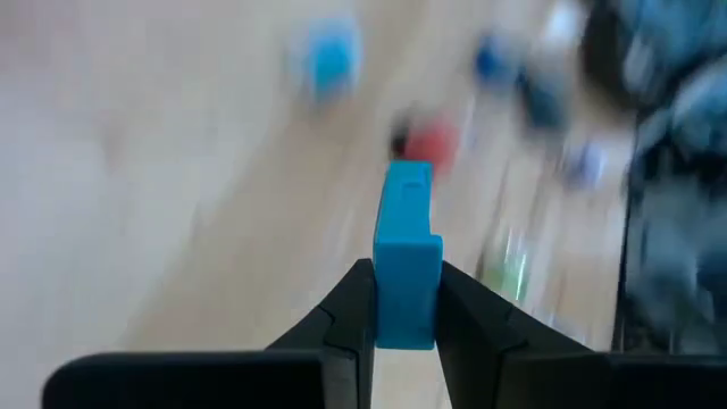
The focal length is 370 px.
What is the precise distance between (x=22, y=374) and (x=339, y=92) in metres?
0.199

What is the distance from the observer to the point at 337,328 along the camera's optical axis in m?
0.065

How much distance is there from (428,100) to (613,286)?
0.319 meters

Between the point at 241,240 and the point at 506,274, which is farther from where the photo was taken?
the point at 506,274

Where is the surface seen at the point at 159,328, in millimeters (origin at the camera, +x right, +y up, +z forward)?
(-89, -52, 157)

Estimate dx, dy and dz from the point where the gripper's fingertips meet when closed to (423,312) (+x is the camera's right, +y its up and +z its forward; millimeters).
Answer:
(4, -6, -21)

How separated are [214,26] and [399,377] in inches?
8.91

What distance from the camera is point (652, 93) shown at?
0.499 metres

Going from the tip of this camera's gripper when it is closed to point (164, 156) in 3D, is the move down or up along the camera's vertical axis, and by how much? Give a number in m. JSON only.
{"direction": "up", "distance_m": 0.043}

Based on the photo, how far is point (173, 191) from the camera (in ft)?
0.554

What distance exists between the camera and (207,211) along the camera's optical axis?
0.176m

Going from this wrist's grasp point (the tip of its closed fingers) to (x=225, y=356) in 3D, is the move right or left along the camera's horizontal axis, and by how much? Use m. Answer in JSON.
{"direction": "left", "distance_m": 0.024}

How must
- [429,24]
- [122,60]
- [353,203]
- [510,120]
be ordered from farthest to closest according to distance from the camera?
[510,120], [429,24], [353,203], [122,60]

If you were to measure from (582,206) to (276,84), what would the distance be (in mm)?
355

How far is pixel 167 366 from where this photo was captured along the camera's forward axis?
35 mm

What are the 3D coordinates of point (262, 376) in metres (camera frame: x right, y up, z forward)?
(-0.010, -0.016, 0.035)

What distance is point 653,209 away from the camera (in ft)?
1.742

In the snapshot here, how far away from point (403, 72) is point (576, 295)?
0.277 metres

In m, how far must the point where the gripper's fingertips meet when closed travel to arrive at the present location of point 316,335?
0.050

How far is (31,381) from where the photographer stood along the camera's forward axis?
0.432ft

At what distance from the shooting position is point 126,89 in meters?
0.165

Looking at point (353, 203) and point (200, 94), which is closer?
point (200, 94)

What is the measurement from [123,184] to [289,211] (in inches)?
3.05

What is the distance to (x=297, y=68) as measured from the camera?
0.720ft

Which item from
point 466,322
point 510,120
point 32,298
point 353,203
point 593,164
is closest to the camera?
point 466,322

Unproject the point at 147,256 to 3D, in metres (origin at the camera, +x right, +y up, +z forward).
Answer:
(-0.095, -0.021, 0.159)

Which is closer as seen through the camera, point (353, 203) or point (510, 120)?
point (353, 203)
